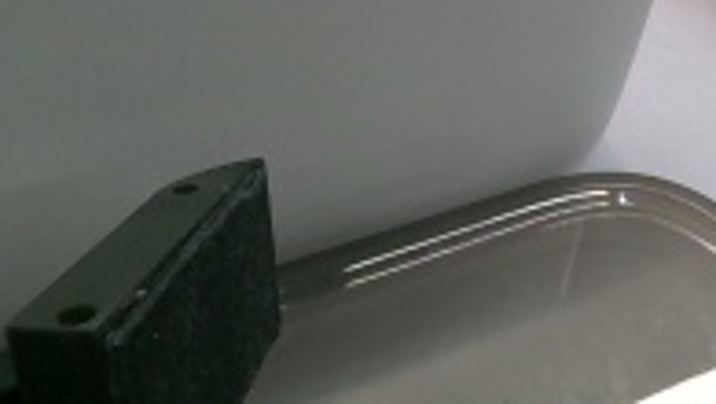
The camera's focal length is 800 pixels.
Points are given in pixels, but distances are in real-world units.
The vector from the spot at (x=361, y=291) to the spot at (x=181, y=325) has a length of 0.08 m.
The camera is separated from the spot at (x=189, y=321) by 0.08 m.
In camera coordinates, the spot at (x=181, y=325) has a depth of 0.07 m.
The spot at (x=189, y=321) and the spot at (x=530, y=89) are 0.09 m apart.
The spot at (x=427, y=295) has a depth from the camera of 0.15 m.
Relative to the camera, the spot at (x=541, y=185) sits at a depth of 0.17 m.
